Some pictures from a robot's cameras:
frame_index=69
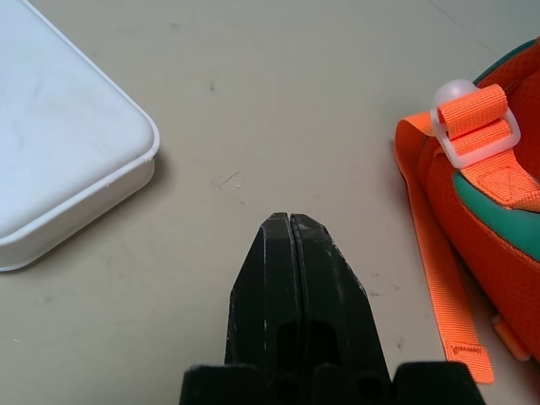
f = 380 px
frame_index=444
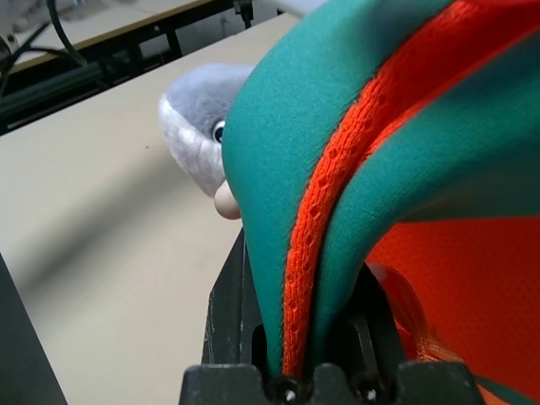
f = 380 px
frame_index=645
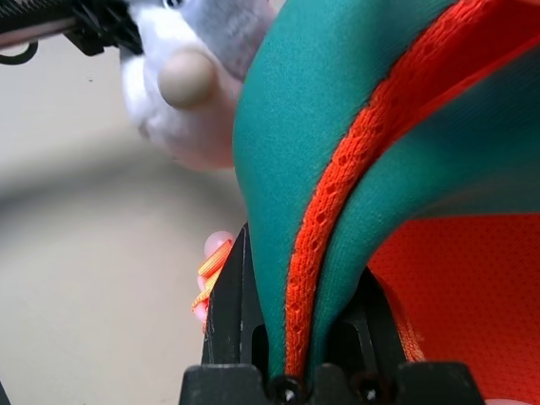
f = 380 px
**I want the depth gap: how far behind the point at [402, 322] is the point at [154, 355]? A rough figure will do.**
15 centimeters

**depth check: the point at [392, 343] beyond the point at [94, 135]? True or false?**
False

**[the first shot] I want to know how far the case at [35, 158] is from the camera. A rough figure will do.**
14 centimeters

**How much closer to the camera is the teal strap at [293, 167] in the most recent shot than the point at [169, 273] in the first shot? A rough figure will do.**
8 centimeters

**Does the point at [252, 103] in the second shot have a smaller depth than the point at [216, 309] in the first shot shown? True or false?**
True

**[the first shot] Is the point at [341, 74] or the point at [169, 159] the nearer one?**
The point at [169, 159]

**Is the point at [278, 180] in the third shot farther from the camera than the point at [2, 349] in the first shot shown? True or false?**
False

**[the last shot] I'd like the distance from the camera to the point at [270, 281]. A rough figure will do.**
7 centimeters

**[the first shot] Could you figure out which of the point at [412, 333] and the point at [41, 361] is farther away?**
The point at [412, 333]

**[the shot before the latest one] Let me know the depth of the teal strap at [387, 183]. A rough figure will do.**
6 centimeters

